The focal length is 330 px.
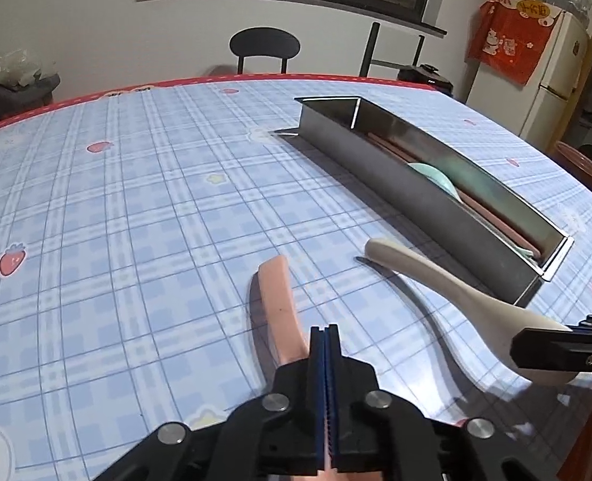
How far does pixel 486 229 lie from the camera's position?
190 mm

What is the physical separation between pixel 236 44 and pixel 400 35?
93.6cm

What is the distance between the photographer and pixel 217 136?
0.32m

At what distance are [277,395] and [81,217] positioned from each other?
204 mm

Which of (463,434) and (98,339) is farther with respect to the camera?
(98,339)

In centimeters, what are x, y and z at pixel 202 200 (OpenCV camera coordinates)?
(-6.9, -3.0, 23.5)

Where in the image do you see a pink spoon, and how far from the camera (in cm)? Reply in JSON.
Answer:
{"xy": [280, 299], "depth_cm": 15.8}

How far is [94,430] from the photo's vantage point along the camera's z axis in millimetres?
105

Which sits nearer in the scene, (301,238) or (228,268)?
(228,268)

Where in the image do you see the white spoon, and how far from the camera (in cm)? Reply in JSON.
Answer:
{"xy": [432, 277], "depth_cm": 17.6}

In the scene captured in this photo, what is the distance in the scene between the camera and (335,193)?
265 mm

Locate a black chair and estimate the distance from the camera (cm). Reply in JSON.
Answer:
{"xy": [264, 46], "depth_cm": 99.9}

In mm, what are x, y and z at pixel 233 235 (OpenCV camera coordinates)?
(-40, -3, 210)

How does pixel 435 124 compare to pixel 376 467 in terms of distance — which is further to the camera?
pixel 435 124

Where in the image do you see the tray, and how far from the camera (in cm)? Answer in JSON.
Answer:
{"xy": [373, 165], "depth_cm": 26.5}

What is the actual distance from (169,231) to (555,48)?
199.3 centimetres

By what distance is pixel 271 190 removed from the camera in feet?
0.84

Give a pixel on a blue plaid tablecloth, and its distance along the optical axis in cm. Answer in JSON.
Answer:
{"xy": [107, 235], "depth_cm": 19.4}

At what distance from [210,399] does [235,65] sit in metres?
1.32

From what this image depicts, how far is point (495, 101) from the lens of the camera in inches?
61.29

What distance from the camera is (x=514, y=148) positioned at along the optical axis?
0.49 m

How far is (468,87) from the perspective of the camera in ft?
6.10
